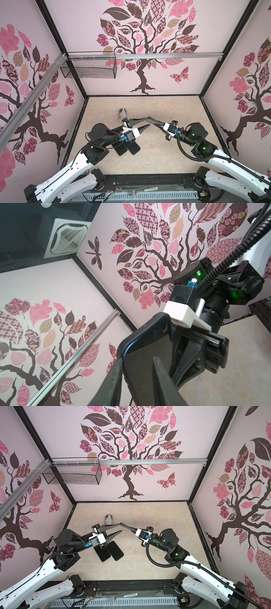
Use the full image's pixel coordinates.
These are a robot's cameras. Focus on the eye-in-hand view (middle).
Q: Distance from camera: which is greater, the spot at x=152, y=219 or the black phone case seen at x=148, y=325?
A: the spot at x=152, y=219
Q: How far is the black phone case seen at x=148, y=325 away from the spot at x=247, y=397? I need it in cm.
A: 48.8 cm
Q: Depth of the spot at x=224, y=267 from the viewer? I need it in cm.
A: 13.3 cm
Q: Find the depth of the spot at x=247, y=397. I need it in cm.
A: 36.3 cm
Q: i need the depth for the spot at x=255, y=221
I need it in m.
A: 0.258 m
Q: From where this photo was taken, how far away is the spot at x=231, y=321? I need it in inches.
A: 24.9 in
